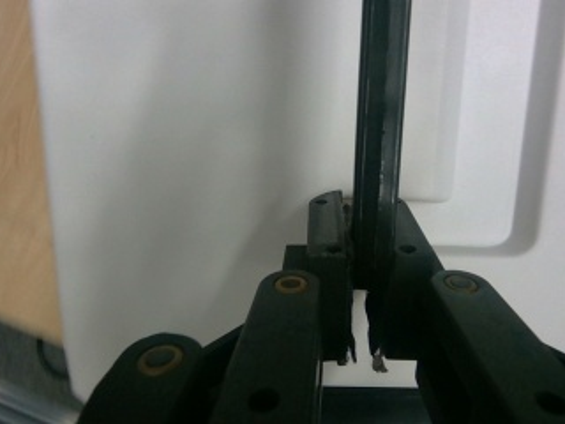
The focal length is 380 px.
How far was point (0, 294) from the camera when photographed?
34.3cm

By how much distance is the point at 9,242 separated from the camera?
338 mm

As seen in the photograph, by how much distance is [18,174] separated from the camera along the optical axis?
1.093 ft

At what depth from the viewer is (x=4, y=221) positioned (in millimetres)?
337

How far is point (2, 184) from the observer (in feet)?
1.099

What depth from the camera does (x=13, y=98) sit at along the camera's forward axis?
0.328 metres

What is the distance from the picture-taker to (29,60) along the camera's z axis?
325 mm

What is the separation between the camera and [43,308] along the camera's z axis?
1.116 feet

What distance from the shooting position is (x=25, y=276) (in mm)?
340
